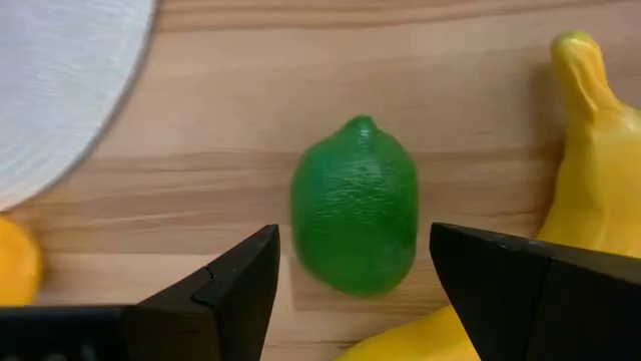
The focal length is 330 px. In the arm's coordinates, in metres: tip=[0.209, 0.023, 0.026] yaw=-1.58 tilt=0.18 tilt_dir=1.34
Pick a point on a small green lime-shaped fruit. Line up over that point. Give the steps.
Small green lime-shaped fruit: pixel (356, 219)
Spot straight below the gripper: (359, 229)
Offset right in the picture: about -0.001 m
Offset up in the picture: about 0.003 m
Picture right, in the arm's axes = (cos(yaw), sin(yaw)) = (cos(-1.58), sin(-1.58)) = (-0.009, -1.000)
Picture up, in the arm's axes = (-sin(yaw), cos(yaw)) = (1.000, -0.009)
Move = offset right * picture right + offset up * picture up = -0.001 * (-0.009, -1.000) + 0.003 * (1.000, -0.009) = (0.003, 0.001) m
Target = tip + move = (0.209, 0.023) + (0.003, 0.001) = (0.212, 0.024) m
Distance to move = sqrt(0.003^2 + 0.001^2) = 0.003 m
Already lined up (within 0.02 m)? 0.003 < 0.02, so yes
